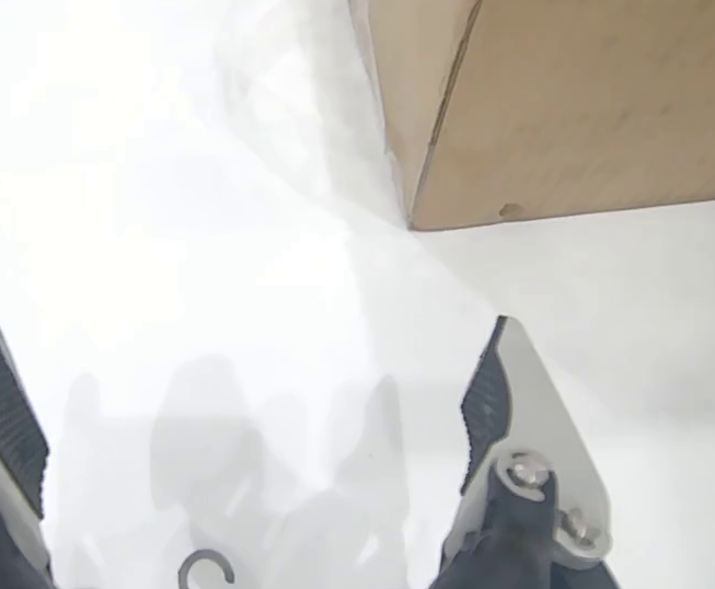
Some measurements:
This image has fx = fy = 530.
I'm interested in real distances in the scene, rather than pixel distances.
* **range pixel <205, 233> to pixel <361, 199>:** 7 centimeters.
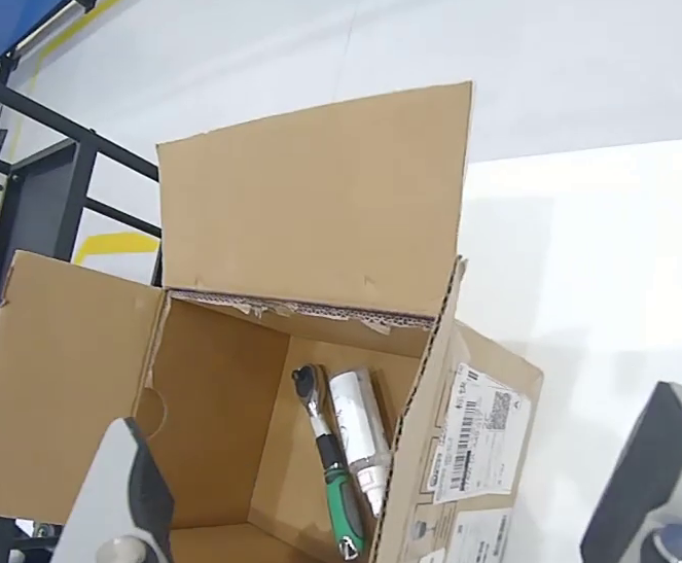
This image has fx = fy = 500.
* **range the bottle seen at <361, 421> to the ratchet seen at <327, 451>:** 5 centimeters.
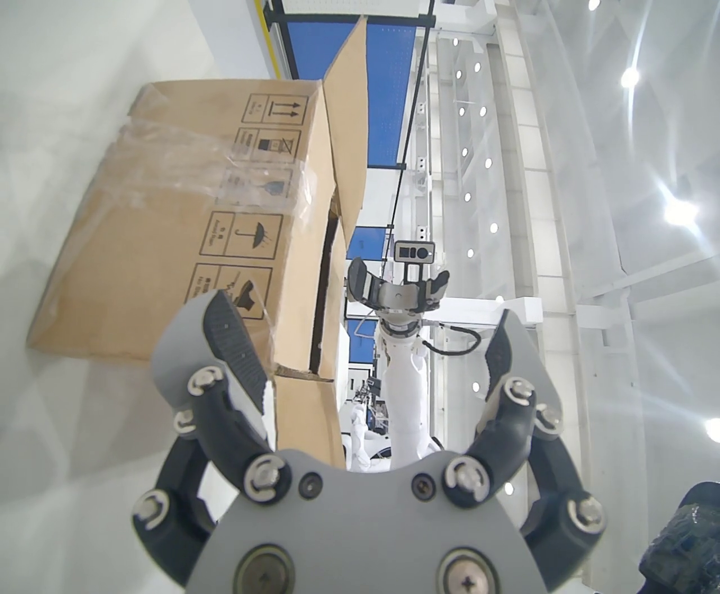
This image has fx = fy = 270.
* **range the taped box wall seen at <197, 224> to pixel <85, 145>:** 11 centimeters.
